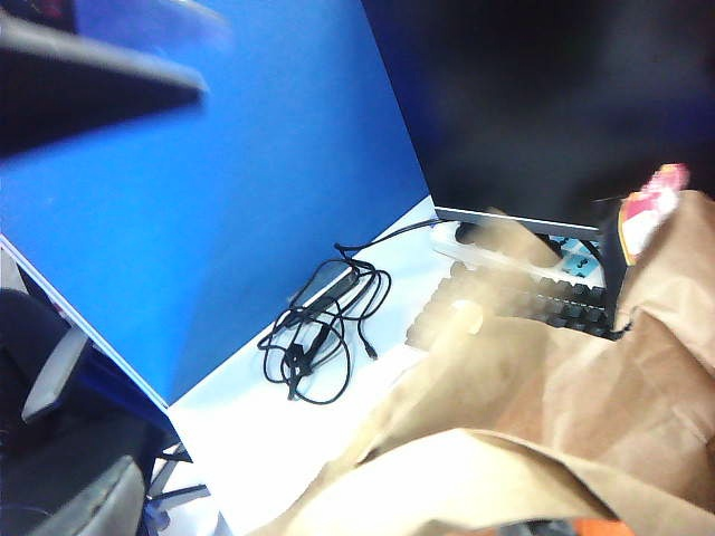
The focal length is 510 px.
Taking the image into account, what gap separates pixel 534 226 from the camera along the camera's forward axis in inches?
20.29

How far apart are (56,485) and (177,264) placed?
0.680 metres

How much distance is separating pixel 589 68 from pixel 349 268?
1.598ft

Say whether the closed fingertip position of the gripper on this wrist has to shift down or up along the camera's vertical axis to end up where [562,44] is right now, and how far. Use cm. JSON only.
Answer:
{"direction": "up", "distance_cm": 20.0}

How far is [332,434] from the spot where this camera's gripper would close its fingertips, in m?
0.521

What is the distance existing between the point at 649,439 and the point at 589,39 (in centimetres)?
27.2

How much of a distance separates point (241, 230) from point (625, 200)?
542mm

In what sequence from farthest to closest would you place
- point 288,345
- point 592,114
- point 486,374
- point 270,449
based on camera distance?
point 288,345
point 270,449
point 592,114
point 486,374

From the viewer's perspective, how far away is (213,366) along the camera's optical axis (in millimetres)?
772

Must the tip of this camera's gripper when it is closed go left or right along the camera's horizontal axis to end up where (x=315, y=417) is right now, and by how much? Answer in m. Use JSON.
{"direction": "left", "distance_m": 0.050}

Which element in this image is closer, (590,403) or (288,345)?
(590,403)

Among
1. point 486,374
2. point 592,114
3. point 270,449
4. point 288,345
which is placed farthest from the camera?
point 288,345

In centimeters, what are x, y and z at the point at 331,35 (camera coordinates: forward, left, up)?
(72.3, 4.6, 32.8)

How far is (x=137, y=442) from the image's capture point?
1.046 m

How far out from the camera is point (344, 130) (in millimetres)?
785

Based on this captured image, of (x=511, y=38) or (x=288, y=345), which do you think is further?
(x=288, y=345)

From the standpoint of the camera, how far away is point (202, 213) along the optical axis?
2.270 ft

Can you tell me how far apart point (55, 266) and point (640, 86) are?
24.62 inches

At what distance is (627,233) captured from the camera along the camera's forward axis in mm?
300

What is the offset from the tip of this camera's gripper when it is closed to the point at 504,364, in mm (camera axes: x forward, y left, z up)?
(227, -98, -25)

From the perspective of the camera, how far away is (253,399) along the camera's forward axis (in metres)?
0.690

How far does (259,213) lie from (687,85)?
1.798 ft

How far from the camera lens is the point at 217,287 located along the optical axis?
73.7cm

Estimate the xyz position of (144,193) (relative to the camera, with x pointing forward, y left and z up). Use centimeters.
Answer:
(64.1, 27.6, 9.1)

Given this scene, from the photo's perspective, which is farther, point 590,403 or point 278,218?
point 278,218

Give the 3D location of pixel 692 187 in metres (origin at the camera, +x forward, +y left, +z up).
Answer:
(0.379, -0.244, 0.059)

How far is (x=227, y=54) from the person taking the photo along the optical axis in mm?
649
